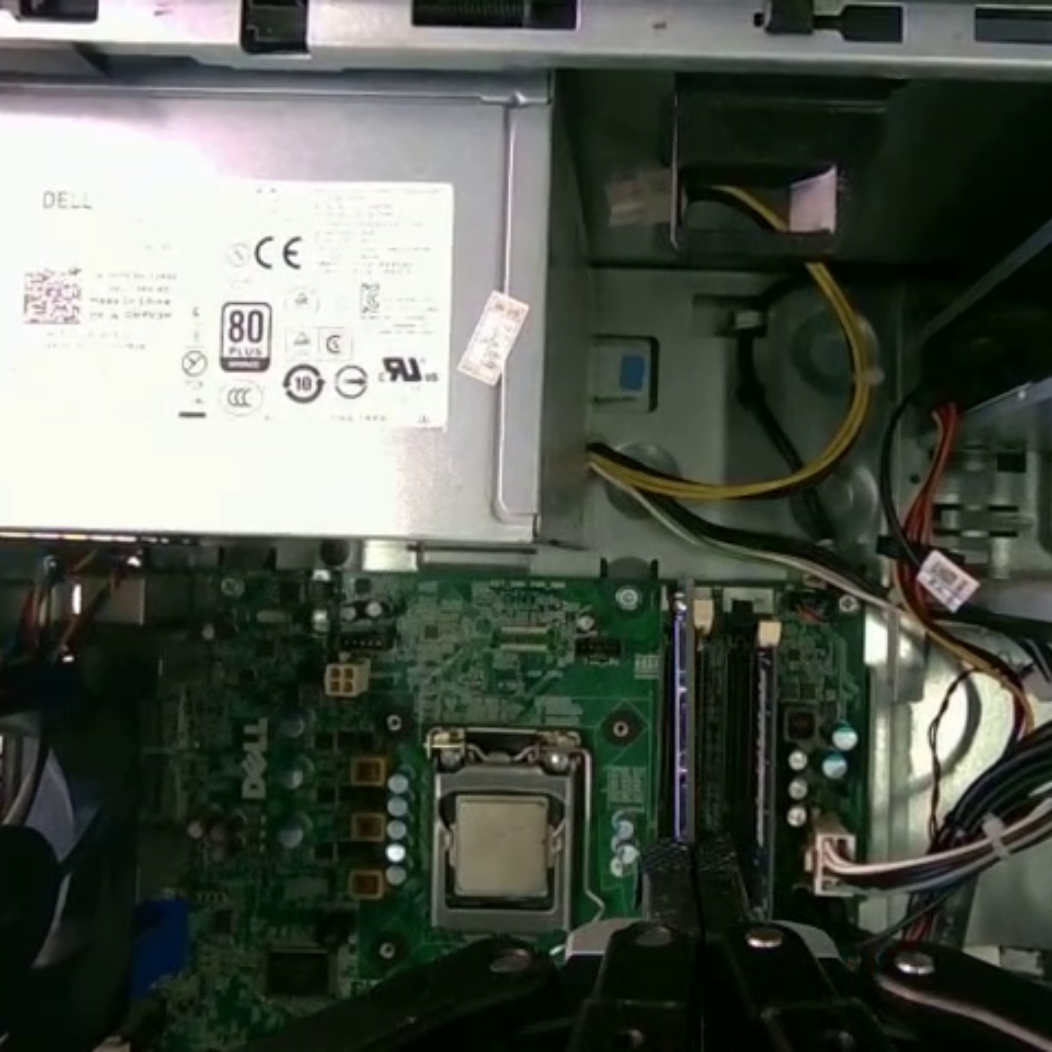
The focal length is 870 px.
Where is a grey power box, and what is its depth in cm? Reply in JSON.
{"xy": [226, 294], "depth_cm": 14.8}
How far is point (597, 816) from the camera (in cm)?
28.4
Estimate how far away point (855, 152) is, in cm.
15.0
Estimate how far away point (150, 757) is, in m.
0.29
